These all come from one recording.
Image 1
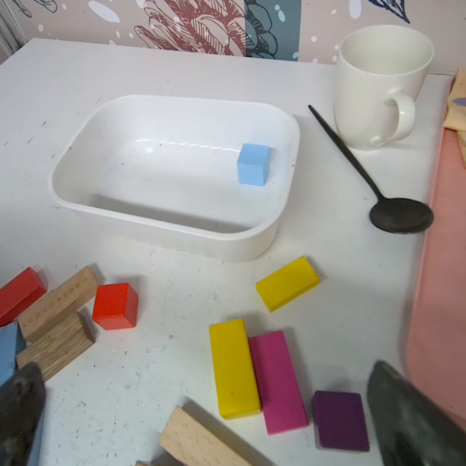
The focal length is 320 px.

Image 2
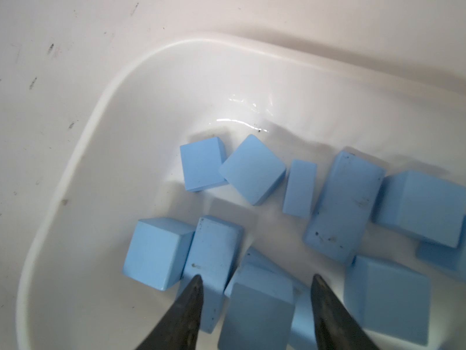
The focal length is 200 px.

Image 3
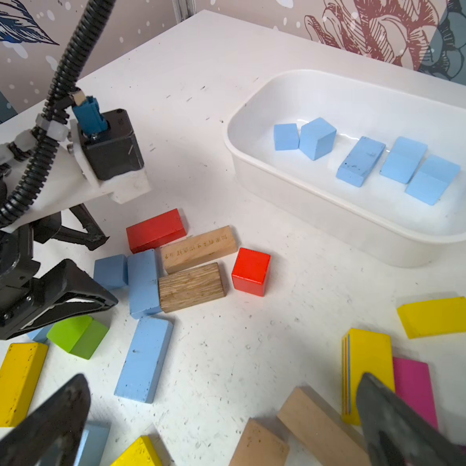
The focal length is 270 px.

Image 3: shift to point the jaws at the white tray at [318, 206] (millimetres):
86 right, then 0 up
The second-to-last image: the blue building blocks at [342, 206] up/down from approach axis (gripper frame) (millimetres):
17 up
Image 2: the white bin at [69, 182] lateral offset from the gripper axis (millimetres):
88 left
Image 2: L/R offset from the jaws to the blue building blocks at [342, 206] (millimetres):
52 right
